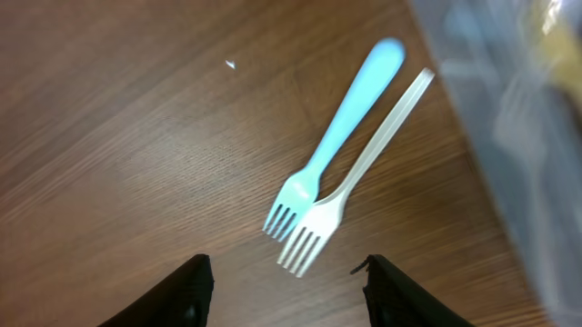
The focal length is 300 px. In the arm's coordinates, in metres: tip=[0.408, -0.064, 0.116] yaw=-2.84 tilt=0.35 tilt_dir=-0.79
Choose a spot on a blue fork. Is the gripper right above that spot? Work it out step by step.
Blue fork: at (297, 193)
Spot straight below the gripper: (317, 184)
Offset right in the picture: about -0.015 m
Offset up in the picture: about -0.007 m
Picture right, in the arm's axes = (cos(yaw), sin(yaw)) = (cos(-2.84), sin(-2.84)) = (-0.955, -0.297)
Picture up, in the arm's axes = (-sin(yaw), cos(yaw)) = (0.297, -0.955)
Move = offset right * picture right + offset up * picture up = -0.015 * (-0.955, -0.297) + (-0.007) * (0.297, -0.955) = (0.012, 0.011) m
Goal = tip + move = (0.408, -0.064) + (0.012, 0.011) = (0.420, -0.053) m
Distance to move = sqrt(0.012^2 + 0.011^2) = 0.016 m
Lined up (within 0.02 m)? 0.016 < 0.02, so yes
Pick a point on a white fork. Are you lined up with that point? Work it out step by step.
White fork: at (318, 225)
Spot straight below the gripper: (317, 184)
Offset right in the picture: about 0.002 m
Offset up in the picture: about -0.032 m
Picture right, in the arm's axes = (cos(yaw), sin(yaw)) = (cos(-2.84), sin(-2.84)) = (-0.955, -0.297)
Picture up, in the arm's axes = (-sin(yaw), cos(yaw)) = (0.297, -0.955)
Move = offset right * picture right + offset up * picture up = 0.002 * (-0.955, -0.297) + (-0.032) * (0.297, -0.955) = (-0.011, 0.030) m
Goal = tip + move = (0.408, -0.064) + (-0.011, 0.030) = (0.397, -0.034) m
Distance to move = sqrt((-0.011)^2 + 0.030^2) = 0.032 m
Lined up (within 0.02 m)? 0.032 >= 0.02, so no
